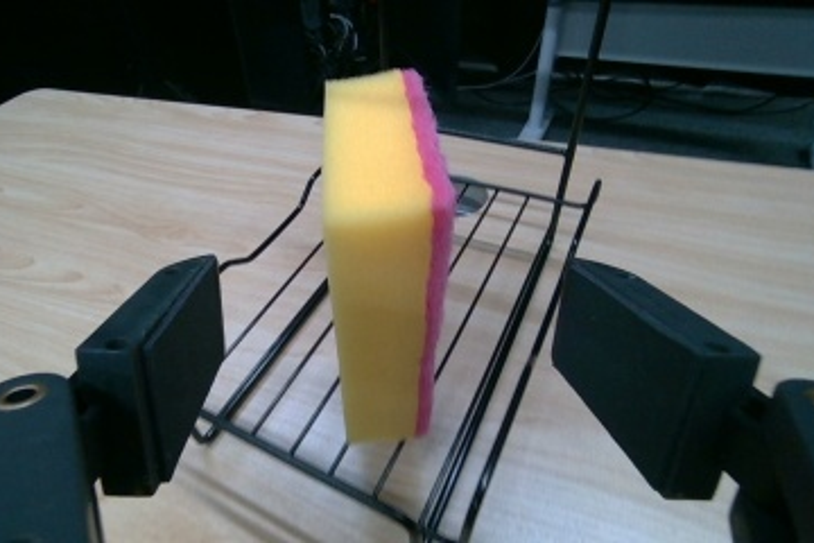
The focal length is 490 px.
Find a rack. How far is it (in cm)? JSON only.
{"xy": [419, 480], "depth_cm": 20.3}
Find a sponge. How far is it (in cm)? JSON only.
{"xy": [387, 188], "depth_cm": 11.0}
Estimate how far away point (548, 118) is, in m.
1.433
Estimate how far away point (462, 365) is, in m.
0.242
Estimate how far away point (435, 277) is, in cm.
12.0
